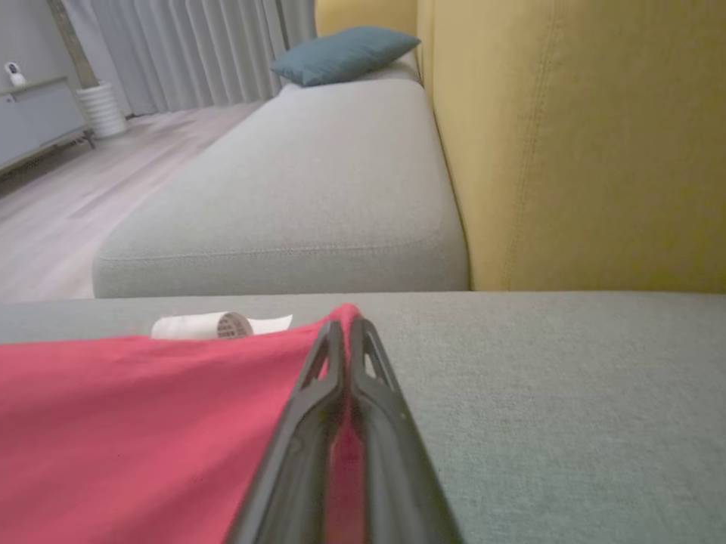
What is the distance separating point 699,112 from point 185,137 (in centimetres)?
287.0

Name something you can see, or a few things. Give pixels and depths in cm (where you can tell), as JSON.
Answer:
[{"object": "red hem", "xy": [47, 424], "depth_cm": 15.7}, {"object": "white tag", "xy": [221, 325]}]

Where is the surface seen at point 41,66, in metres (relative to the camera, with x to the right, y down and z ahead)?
(-2.354, -1.513, 2.621)

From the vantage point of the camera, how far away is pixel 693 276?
1.240 feet

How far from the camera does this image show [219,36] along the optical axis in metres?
3.235

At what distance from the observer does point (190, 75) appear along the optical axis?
135.00 inches

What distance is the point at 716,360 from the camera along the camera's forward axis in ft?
0.779

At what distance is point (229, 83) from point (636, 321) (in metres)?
3.884

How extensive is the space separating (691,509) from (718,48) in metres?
0.308

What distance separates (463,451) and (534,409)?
0.051 m

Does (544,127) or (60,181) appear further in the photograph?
(60,181)

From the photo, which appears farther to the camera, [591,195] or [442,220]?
[442,220]

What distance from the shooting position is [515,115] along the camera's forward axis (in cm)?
35.5

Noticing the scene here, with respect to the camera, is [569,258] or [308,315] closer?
[308,315]

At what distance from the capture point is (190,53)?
10.911 feet

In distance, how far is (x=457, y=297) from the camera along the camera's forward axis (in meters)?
0.329

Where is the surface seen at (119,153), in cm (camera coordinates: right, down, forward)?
(-166.2, -81.2, 249.8)

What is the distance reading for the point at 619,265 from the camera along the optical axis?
14.89 inches
